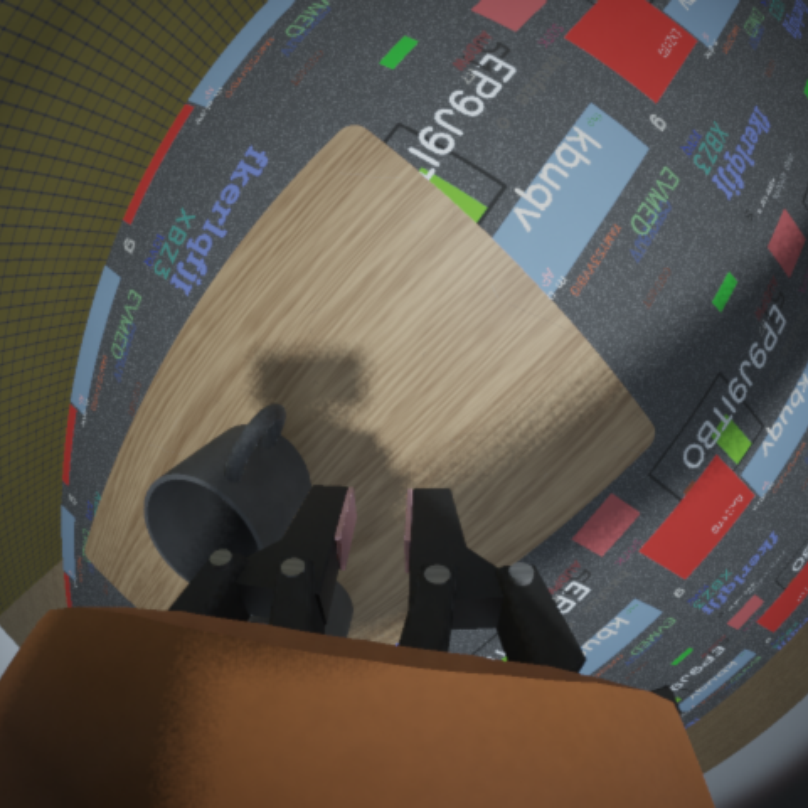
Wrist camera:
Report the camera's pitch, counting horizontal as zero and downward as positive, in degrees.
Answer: Roughly 74 deg
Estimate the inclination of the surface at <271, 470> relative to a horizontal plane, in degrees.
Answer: Roughly 90 deg
